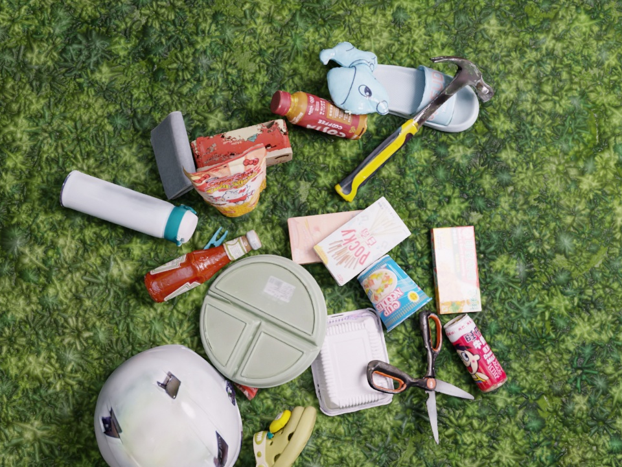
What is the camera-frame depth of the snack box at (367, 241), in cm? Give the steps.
Edge pixels: (326, 267), (397, 214)
True size parallel to the image plane ≈ 15.7 cm
Size in the image = √((397 - 326)² + (267 - 214)²) = 89 px
Focal length ≈ 590 px
Distance = focal length · true size / size in the image = 590 · 15.7 / 89 = 104.1 cm
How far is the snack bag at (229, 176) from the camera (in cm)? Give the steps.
Edge pixels: (185, 175), (265, 148)
True size parallel to the image plane ≈ 14.0 cm
Size in the image = √((265 - 185)² + (175 - 148)²) = 84 px
Distance = focal length · true size / size in the image = 590 · 14.0 / 84 = 98.3 cm
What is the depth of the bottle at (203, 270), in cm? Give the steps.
Edge pixels: (148, 291), (258, 236)
True size parallel to the image plane ≈ 21.2 cm
Size in the image = √((258 - 148)² + (291 - 236)²) = 123 px
Distance = focal length · true size / size in the image = 590 · 21.2 / 123 = 101.7 cm
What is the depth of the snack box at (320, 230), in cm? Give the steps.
Edge pixels: (287, 219), (361, 211)
True size parallel to the image plane ≈ 13.4 cm
Size in the image = √((361 - 287)² + (219 - 211)²) = 74 px
Distance = focal length · true size / size in the image = 590 · 13.4 / 74 = 106.8 cm
